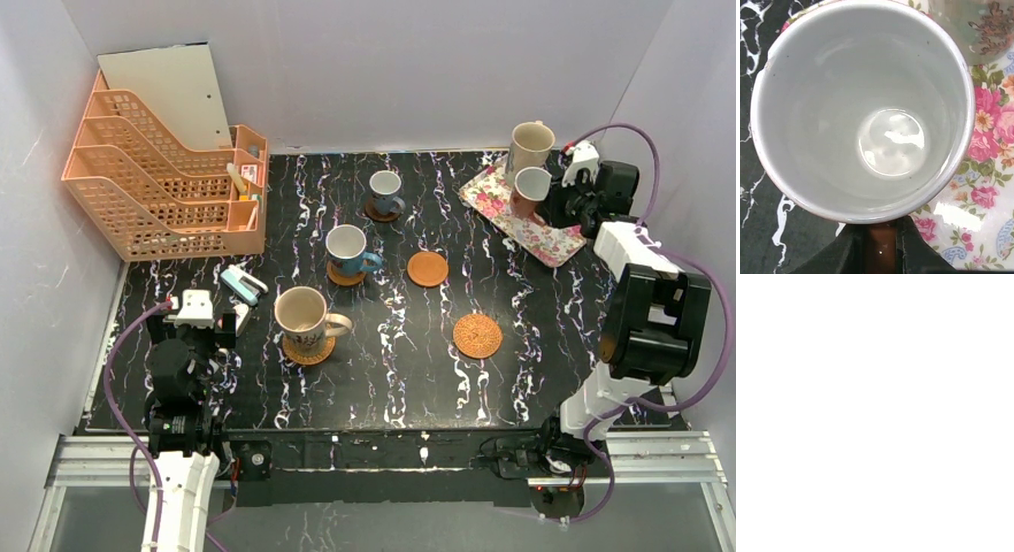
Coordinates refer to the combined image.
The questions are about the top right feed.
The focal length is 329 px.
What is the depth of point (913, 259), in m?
0.09
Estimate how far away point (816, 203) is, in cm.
11.7
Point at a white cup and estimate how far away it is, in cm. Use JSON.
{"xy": [861, 104], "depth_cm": 15.4}
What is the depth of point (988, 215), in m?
0.25
